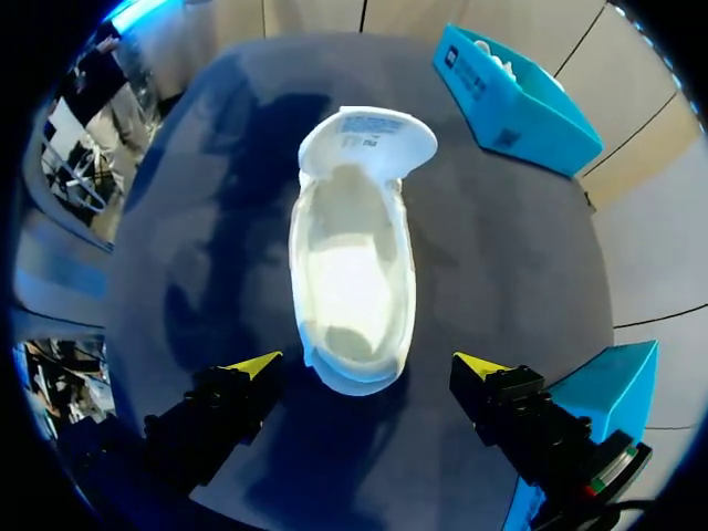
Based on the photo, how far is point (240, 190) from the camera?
10.09 inches

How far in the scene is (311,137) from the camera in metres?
0.095

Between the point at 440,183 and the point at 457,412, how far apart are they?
0.296m

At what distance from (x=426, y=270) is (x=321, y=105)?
31.8 cm

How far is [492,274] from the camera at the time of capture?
0.271 m

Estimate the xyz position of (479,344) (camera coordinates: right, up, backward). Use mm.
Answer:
(131, -86, -246)

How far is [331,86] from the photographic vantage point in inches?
13.05

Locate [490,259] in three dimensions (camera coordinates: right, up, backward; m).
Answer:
(0.159, 0.017, -0.276)

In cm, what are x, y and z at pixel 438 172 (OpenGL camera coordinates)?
(9.9, 14.3, -30.1)

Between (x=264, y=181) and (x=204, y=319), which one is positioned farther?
(x=264, y=181)

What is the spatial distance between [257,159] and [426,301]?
0.290 m

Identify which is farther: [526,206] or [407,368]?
[526,206]

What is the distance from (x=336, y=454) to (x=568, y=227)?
0.526 meters

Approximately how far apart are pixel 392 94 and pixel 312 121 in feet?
0.554

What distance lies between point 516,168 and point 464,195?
0.535 feet

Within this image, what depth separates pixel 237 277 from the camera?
0.755 feet

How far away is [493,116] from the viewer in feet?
0.899

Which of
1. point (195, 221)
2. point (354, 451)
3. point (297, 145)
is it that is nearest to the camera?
point (354, 451)

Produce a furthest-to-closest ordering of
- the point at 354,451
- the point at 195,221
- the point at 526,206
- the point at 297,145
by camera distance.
the point at 526,206, the point at 297,145, the point at 195,221, the point at 354,451

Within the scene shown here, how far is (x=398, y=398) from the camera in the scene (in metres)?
0.221

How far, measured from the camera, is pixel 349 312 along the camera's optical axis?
229 millimetres

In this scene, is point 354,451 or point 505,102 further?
point 505,102

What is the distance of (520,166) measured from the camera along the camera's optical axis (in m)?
0.339
